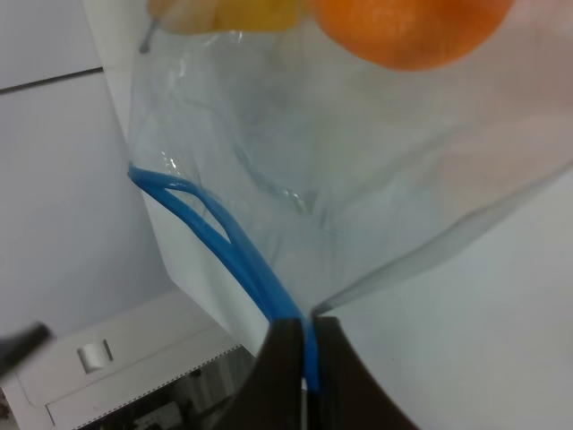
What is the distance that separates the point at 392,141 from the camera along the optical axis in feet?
0.778

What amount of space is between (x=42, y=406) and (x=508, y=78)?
110.2 centimetres

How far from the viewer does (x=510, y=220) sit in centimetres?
19.6

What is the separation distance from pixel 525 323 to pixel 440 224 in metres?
0.050

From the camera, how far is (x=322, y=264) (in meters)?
0.328

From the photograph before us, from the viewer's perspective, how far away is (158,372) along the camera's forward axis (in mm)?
1154

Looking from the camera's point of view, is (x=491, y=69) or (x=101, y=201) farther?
(x=101, y=201)

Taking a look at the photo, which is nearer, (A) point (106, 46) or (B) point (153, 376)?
(A) point (106, 46)

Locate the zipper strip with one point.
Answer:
(235, 253)

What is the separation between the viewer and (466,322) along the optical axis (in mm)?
233

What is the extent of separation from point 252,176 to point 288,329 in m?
0.276

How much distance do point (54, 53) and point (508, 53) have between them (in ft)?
2.004

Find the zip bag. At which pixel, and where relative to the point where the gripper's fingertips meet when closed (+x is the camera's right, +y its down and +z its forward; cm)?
[295,152], offset (0.2, -6.9, 19.5)

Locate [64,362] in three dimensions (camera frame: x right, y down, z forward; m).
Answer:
(-0.419, 0.273, 1.036)

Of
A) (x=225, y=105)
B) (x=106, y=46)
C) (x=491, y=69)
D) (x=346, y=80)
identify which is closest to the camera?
(x=491, y=69)

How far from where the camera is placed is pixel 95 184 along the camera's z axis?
748 millimetres

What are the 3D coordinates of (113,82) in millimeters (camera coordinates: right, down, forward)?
(-208, -165, 660)

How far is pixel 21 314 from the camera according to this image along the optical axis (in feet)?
2.602

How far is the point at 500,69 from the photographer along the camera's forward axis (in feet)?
0.588
